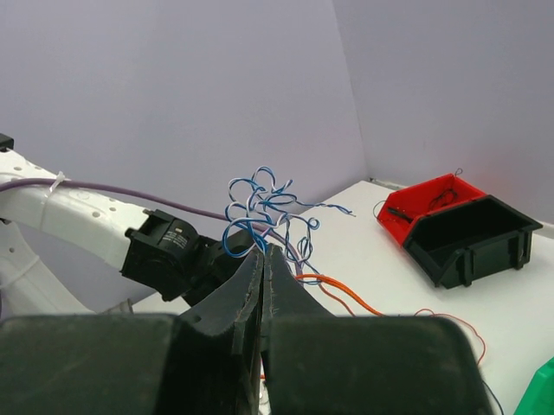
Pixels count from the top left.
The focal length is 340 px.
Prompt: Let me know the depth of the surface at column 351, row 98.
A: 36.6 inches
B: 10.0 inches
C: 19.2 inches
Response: A

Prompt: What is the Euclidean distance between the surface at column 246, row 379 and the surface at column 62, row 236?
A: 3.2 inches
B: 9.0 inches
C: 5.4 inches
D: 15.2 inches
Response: D

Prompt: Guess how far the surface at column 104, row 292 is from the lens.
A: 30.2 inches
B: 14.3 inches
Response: A

